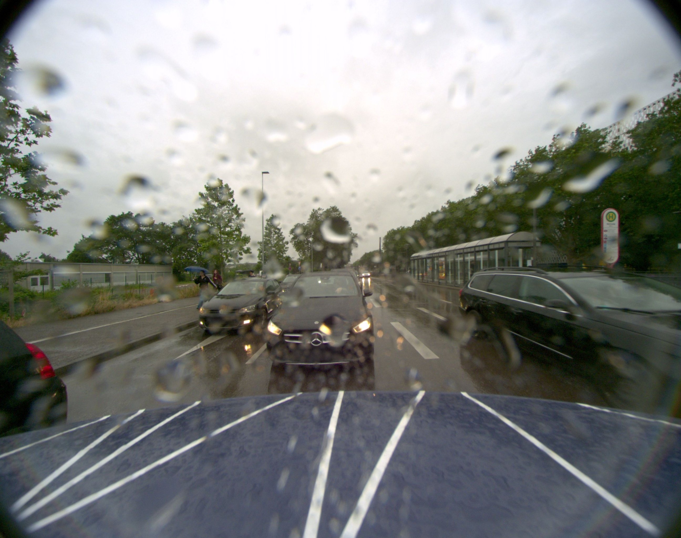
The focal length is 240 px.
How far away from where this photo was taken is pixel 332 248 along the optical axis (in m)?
58.0

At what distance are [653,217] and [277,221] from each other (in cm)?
4390

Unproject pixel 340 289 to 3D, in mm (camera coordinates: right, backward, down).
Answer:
(-41, -5631, 421)

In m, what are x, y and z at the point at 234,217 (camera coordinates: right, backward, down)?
(-8.74, -19.47, -4.41)

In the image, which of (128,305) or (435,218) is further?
(435,218)

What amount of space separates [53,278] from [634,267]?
8588 cm

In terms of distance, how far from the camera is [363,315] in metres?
4.13

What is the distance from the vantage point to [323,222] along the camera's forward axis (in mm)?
59239

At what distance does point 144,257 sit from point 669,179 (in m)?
83.4

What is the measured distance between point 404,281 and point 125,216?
214 feet

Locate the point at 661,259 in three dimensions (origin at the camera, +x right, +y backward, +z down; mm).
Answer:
(46485, -34727, -1732)

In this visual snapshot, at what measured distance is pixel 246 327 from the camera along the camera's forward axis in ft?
20.0

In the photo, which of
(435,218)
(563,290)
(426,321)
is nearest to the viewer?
(563,290)

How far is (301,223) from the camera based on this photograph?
59775 millimetres

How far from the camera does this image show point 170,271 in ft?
180

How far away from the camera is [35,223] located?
7.70 meters

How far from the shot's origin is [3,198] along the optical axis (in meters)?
7.09

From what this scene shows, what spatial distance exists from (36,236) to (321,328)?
10.7 meters

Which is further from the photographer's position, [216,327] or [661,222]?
[661,222]

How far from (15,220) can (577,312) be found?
14.1 metres

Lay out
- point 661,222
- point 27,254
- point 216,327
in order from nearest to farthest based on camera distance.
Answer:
point 216,327 → point 27,254 → point 661,222

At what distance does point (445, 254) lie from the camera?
1910 cm

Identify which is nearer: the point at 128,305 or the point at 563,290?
the point at 563,290
